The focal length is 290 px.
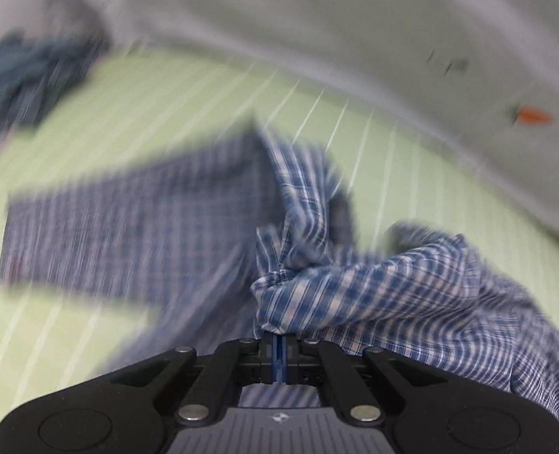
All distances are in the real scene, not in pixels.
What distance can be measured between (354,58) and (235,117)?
175 millimetres

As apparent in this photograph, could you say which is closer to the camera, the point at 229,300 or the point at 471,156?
the point at 229,300

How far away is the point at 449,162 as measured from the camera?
1.130 ft

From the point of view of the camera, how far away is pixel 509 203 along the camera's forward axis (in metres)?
0.344

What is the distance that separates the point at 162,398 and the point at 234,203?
0.601 ft

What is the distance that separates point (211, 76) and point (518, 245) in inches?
18.10

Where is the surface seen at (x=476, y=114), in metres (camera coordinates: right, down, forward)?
(0.251, -0.152, 0.294)

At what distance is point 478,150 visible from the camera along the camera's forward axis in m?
0.324

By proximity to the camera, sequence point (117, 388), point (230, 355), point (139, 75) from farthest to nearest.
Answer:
point (139, 75)
point (230, 355)
point (117, 388)

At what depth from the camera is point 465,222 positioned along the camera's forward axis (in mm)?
295

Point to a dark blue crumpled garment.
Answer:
(15, 81)

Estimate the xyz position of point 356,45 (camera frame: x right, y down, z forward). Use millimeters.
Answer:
(93, -227, 299)

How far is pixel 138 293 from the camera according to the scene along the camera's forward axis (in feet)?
0.596

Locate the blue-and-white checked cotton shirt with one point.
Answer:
(377, 288)

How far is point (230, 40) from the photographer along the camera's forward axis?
340 mm

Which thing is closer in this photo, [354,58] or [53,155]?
[53,155]

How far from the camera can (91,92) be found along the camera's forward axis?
0.276 metres

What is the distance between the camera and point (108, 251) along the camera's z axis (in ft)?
0.627

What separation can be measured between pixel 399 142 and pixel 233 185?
0.727 feet
